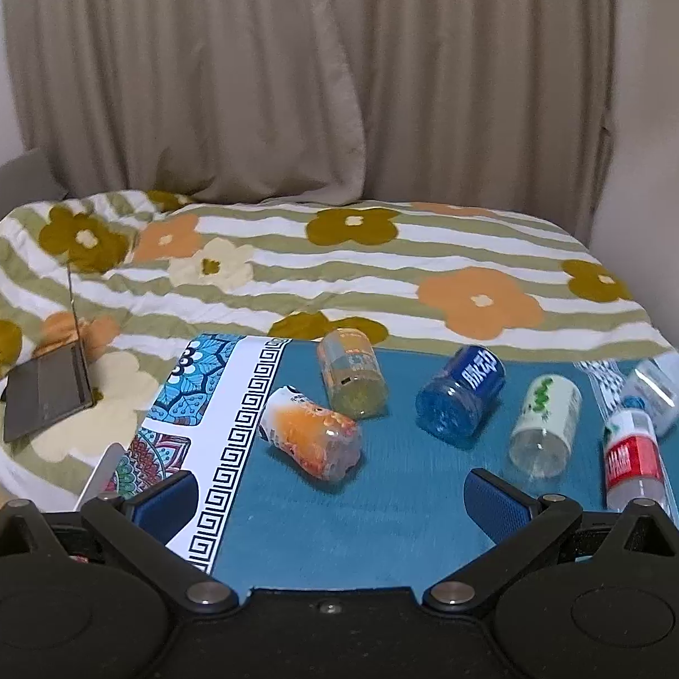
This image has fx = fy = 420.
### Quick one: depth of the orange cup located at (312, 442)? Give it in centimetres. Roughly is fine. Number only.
34

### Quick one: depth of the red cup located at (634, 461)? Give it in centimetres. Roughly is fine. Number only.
30

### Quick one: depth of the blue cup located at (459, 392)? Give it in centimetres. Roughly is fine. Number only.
37

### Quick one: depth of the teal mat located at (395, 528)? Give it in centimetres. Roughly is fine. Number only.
34

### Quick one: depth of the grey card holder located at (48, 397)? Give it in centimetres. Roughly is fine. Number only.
70

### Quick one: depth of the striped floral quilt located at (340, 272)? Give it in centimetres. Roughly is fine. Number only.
98

